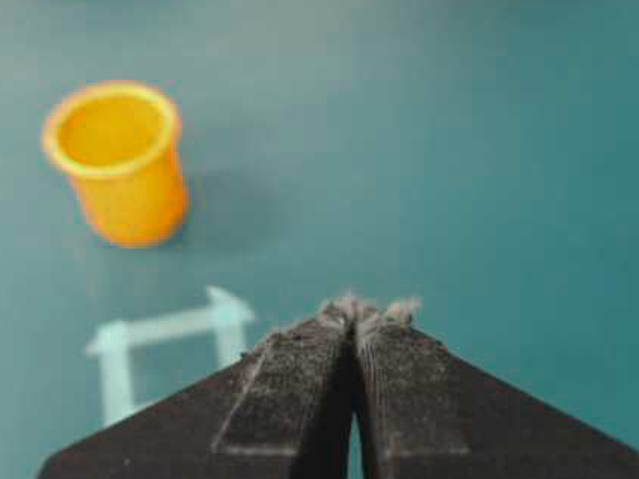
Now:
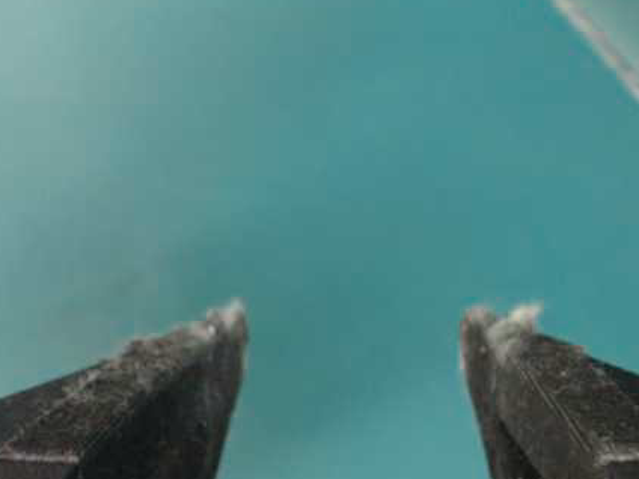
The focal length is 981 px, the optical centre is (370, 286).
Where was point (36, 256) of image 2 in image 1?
hidden
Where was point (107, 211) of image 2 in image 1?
hidden
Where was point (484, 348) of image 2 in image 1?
on the gripper
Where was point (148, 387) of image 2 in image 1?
on the gripper
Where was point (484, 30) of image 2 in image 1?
out of view
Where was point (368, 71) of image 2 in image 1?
out of view
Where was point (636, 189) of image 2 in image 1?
out of view
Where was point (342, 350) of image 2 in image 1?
out of view
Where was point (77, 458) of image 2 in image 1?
on the gripper
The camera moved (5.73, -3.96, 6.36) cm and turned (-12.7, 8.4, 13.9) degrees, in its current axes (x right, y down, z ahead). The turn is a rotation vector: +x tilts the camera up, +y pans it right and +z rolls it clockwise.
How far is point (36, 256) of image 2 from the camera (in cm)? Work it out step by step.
Match in image 1: hidden, so can't triangulate
Depth ≈ 38.5 cm
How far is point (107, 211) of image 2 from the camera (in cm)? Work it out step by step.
Match in image 1: hidden, so can't triangulate
Depth ≈ 39.2 cm
